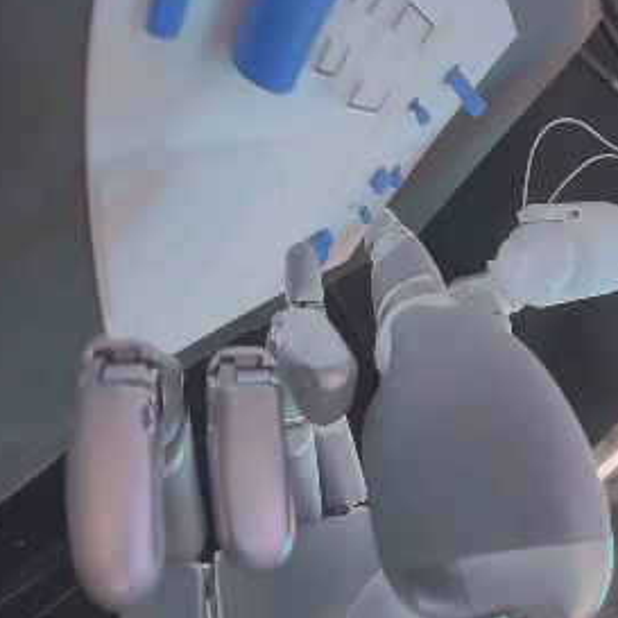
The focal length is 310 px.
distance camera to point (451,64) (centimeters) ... 24.0
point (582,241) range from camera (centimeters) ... 28.1
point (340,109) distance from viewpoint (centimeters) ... 21.6
